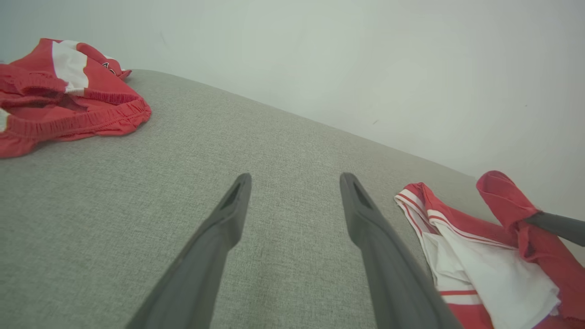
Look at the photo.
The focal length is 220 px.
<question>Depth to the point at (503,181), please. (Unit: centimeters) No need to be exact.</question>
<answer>26 centimeters.</answer>
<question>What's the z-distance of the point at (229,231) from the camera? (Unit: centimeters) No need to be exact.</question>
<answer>8 centimeters.</answer>
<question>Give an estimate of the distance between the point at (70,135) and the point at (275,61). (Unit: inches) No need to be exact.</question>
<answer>18 inches.</answer>
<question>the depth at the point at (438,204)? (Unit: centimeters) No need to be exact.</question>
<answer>27 centimeters.</answer>
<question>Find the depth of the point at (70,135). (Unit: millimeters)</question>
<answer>208 millimeters.</answer>
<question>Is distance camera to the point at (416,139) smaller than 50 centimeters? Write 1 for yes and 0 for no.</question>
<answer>0</answer>
